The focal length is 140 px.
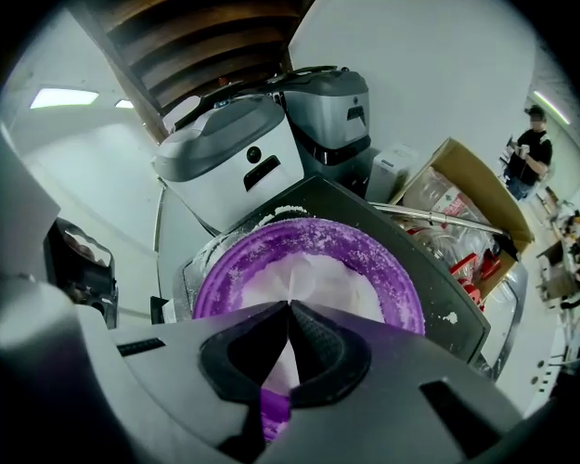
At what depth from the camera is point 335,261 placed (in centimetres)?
14.2

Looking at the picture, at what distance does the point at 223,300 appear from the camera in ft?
0.402

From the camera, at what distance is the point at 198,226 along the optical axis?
5.720ft

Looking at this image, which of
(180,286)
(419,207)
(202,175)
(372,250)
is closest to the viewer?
(372,250)

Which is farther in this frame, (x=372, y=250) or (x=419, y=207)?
(x=419, y=207)

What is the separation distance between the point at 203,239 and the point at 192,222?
1.600 ft

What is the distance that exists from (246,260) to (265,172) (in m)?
0.413

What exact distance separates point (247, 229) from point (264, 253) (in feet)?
0.706

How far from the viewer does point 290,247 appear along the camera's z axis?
5.80 inches

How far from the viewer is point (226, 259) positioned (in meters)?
0.117

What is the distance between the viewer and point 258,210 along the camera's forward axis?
1.190ft

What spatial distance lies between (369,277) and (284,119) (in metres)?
0.558

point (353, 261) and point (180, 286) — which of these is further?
point (180, 286)

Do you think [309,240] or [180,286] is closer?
[309,240]

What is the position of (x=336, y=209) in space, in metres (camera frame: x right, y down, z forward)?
(0.107, -0.053, 0.313)

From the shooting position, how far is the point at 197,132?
0.286 metres

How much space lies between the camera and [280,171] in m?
0.516

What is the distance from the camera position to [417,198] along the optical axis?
497 mm

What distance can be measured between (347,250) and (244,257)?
0.097 meters

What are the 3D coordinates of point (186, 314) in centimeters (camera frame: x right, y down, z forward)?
(-24.5, 19.3, 25.7)

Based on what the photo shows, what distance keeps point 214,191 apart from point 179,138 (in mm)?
198

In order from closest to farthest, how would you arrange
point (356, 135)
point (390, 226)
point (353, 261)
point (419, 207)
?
point (353, 261), point (390, 226), point (419, 207), point (356, 135)

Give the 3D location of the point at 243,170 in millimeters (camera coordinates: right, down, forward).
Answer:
(-146, -194, 408)
